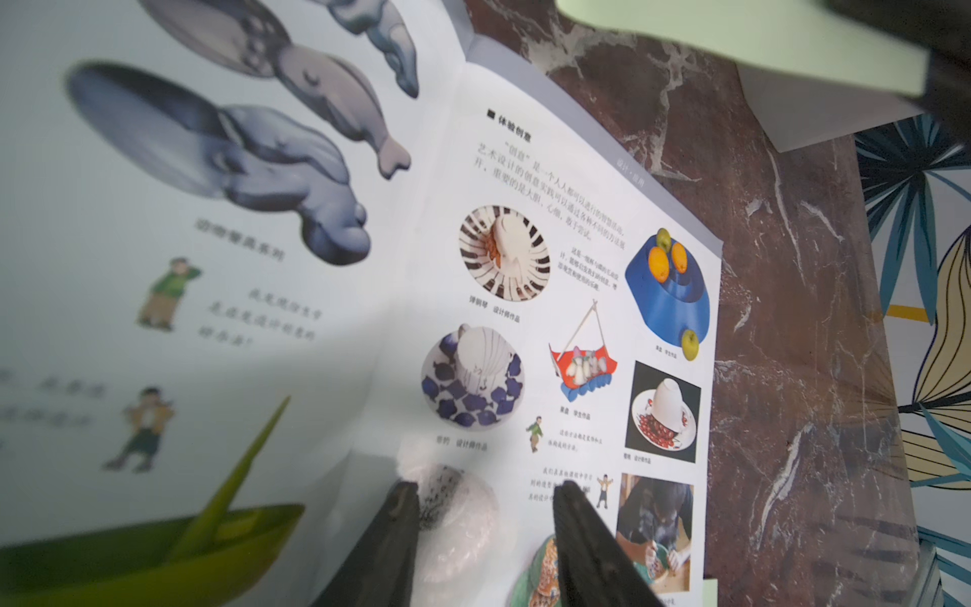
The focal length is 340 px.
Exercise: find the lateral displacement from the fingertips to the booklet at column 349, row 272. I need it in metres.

Close to 0.038 m to the left.

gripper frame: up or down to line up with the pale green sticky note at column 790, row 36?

It's up in the gripper's frame.

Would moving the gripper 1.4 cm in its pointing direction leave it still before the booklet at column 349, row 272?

Yes

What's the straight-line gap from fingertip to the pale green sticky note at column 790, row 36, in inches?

I estimate 5.1 in.

